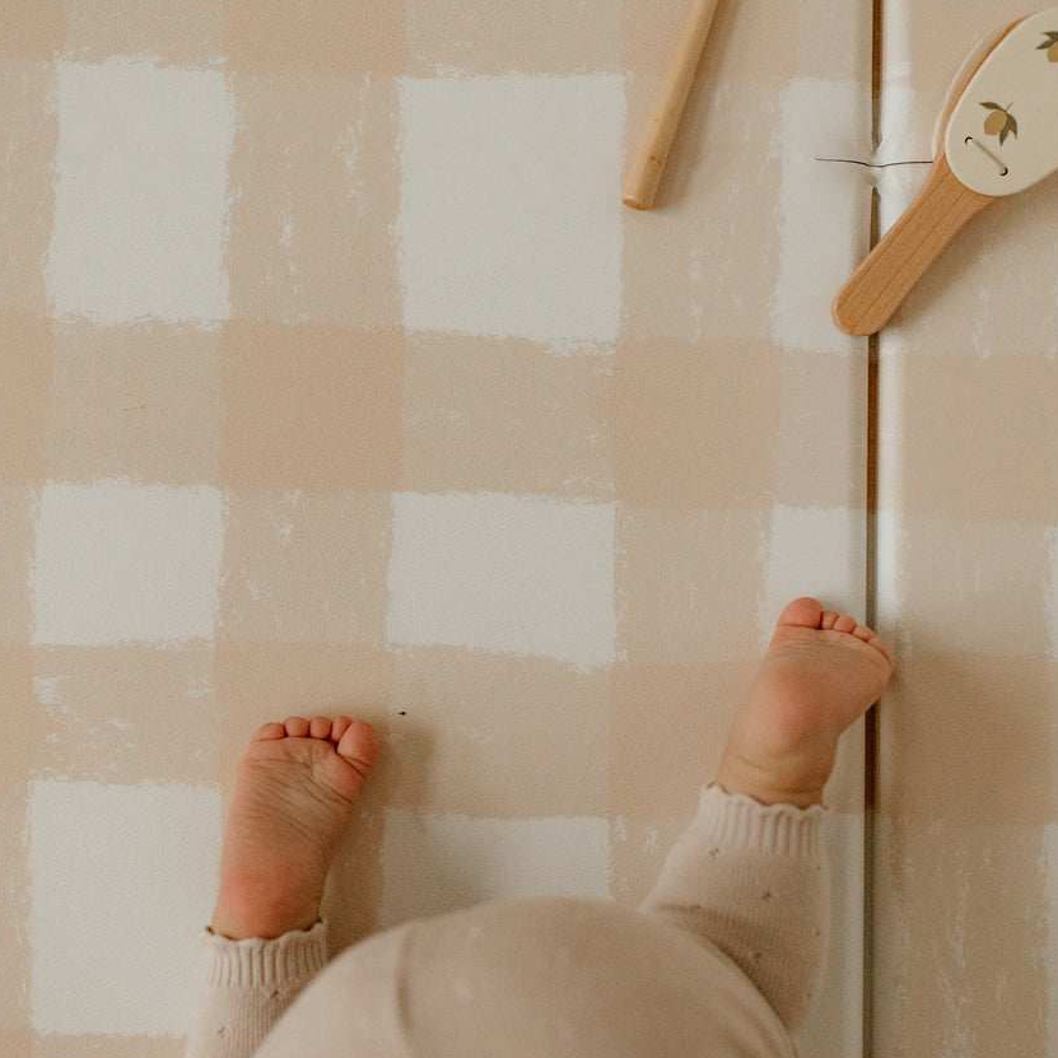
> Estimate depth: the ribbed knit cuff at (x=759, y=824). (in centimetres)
Approximately 51.6 centimetres.
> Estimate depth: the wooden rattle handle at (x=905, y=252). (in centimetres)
Approximately 52.5 centimetres.
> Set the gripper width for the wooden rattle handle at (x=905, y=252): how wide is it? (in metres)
Approximately 0.023 metres.
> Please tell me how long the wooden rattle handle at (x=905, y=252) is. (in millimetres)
Approximately 80 millimetres.
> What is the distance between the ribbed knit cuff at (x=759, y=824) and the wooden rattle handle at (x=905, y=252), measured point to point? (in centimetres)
Approximately 24.9 centimetres.
